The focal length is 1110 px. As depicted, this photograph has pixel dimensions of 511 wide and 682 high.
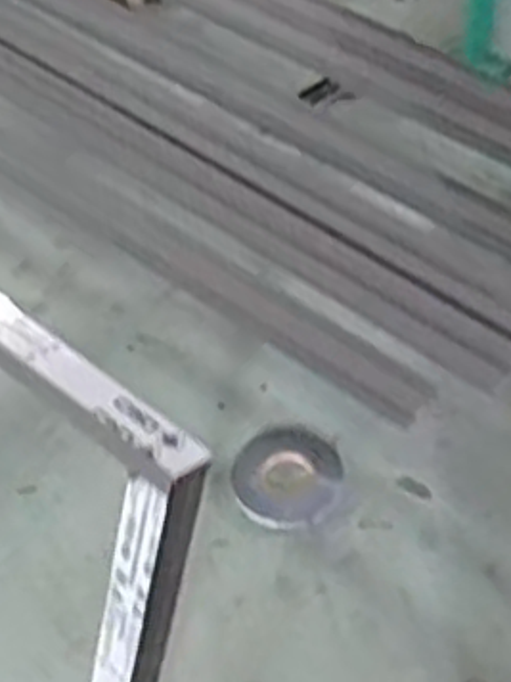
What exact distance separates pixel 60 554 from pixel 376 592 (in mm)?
464

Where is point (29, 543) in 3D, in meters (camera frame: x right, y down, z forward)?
(-0.337, 0.302, 1.646)

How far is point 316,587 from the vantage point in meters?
1.589

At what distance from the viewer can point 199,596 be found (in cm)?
158.6

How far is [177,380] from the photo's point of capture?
1.859 metres

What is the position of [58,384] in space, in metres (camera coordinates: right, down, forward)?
(-0.128, 0.029, 0.730)

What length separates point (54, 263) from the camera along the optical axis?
6.382ft

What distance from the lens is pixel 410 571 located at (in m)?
1.574

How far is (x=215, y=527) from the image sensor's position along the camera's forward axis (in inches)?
64.95

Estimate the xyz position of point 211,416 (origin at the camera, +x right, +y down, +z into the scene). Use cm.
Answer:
(-7.2, 12.7, 183.7)

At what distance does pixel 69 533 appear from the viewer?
64.37 inches

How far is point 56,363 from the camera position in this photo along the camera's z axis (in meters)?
0.742

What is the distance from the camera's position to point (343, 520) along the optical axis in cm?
165.5
